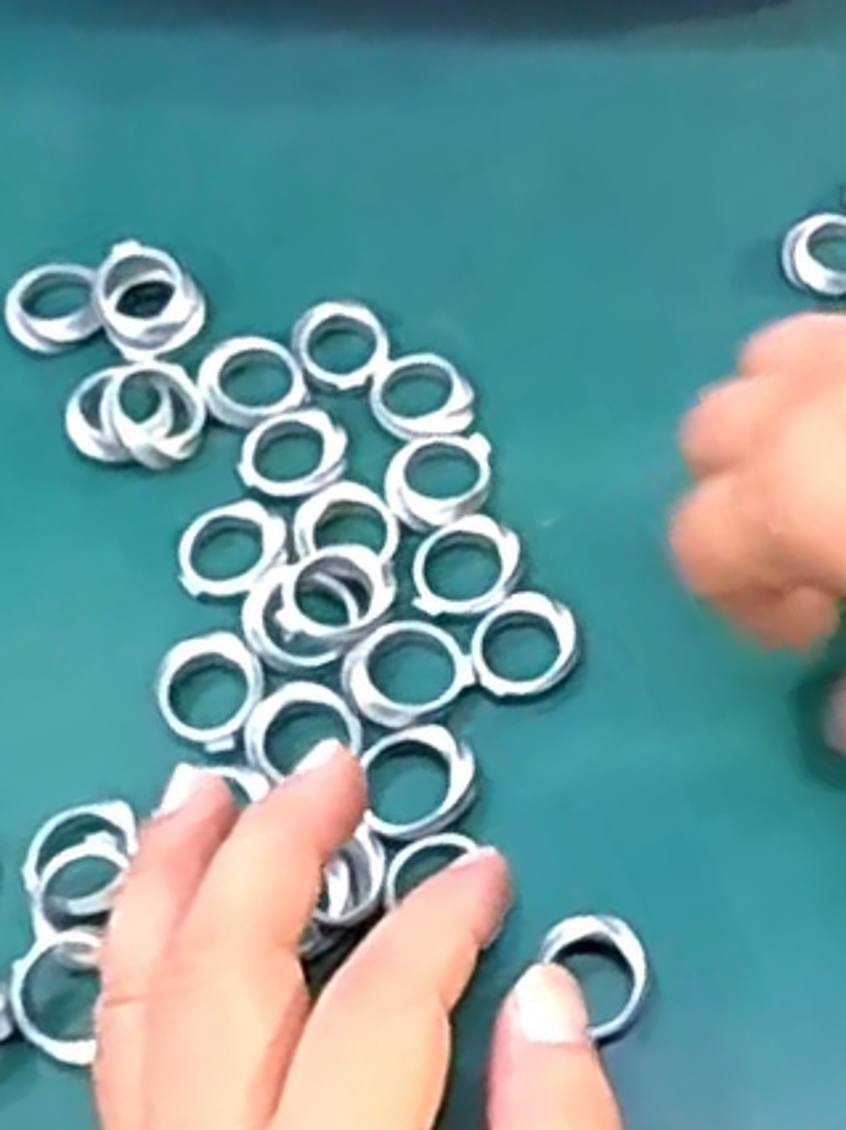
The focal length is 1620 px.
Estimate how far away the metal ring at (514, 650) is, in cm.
34.6
